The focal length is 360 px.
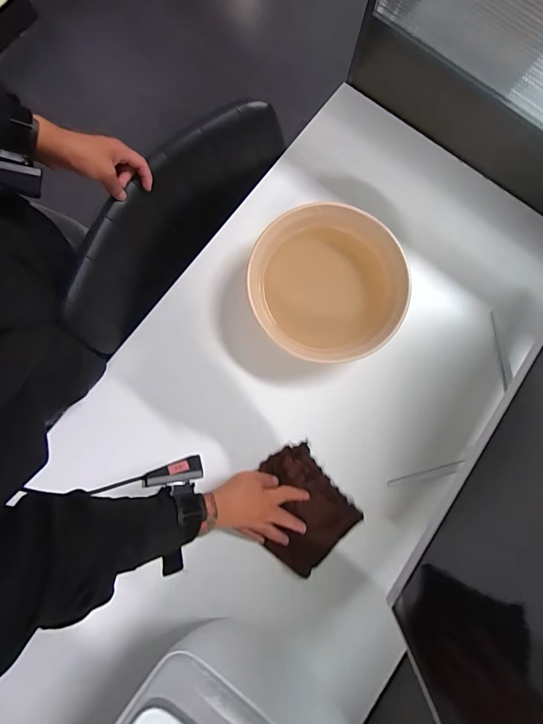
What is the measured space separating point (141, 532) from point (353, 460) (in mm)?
315

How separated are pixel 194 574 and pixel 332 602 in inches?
8.08

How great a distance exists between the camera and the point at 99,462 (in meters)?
0.55

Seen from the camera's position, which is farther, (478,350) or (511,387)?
(478,350)

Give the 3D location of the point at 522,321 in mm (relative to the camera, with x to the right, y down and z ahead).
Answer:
(420, -74, 577)

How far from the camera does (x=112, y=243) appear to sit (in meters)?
0.51

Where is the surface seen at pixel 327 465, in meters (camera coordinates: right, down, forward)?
(0.087, 0.148, 0.585)

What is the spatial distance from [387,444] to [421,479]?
67 millimetres

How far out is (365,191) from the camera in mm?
584

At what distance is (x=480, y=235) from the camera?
0.58 m

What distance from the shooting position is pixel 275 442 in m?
0.58

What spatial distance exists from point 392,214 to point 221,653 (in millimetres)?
698

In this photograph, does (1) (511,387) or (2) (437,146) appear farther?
(2) (437,146)

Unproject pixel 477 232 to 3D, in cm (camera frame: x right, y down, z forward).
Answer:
(36.1, -23.2, 58.3)

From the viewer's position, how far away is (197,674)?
44.3 centimetres

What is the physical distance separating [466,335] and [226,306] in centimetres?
40.0

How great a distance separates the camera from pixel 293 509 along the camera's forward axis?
0.57m

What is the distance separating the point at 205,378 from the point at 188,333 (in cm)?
8.0

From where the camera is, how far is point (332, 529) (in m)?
0.57

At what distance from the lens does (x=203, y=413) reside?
0.59 meters
